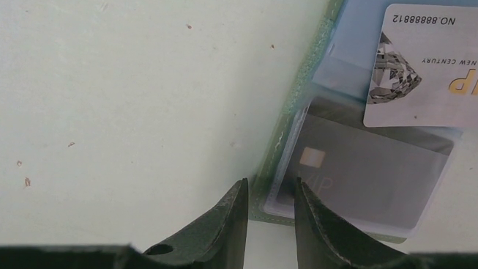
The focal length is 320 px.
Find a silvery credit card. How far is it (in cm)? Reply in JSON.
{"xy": [457, 80], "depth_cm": 13.7}
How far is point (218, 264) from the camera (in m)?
0.07
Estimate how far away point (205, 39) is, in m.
0.12
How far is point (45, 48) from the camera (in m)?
0.11
